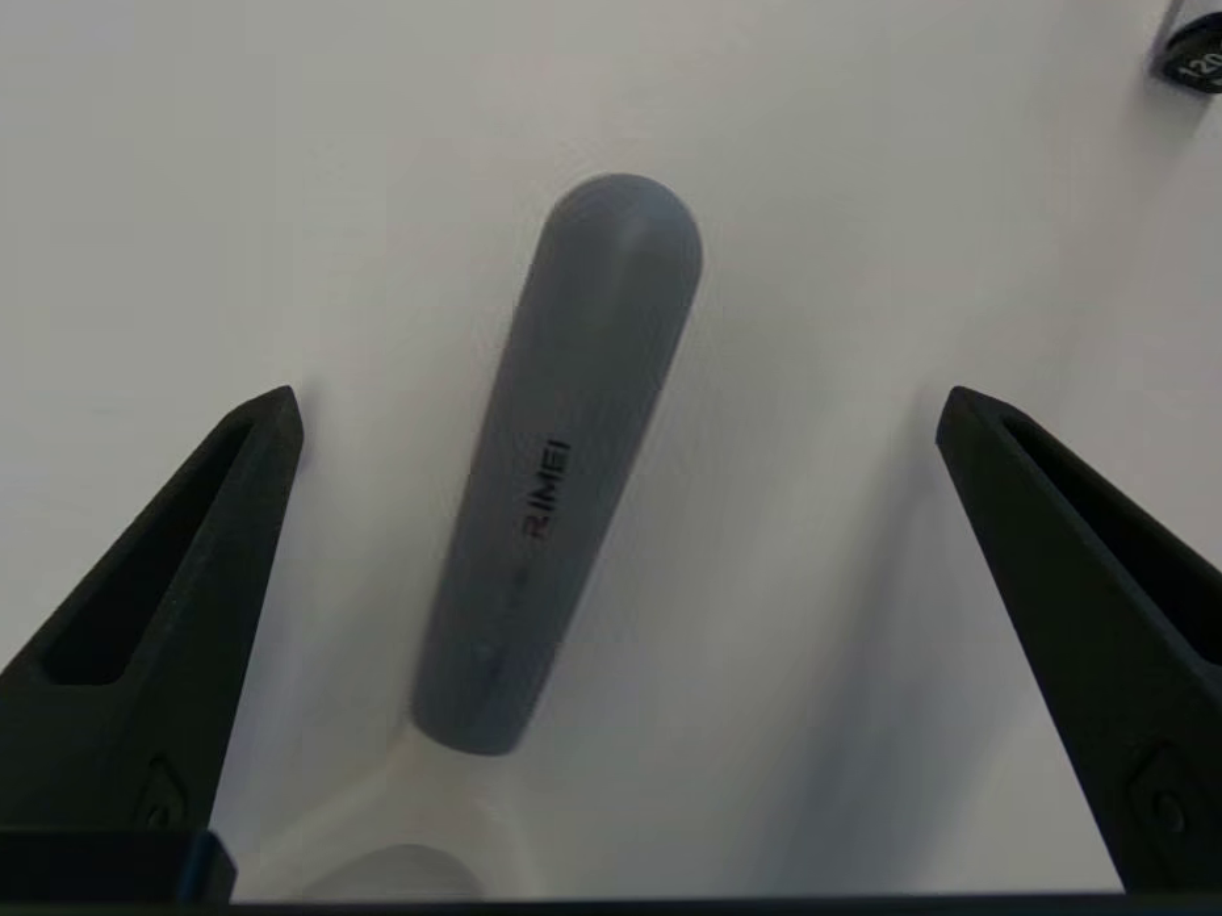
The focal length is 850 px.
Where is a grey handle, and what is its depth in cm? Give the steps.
Location: (615, 267)
Endpoints: (454, 746), (647, 179)
Size in the image = √((647 − 454)² + (746 − 179)²) = 599 px
Real size ≈ 8.4 cm
Distance from the camera = focal length × real size ÷ size in the image = 850 × 8.4 ÷ 599 = 11.9 cm
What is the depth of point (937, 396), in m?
0.139
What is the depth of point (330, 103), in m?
0.131
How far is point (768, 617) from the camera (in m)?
0.140
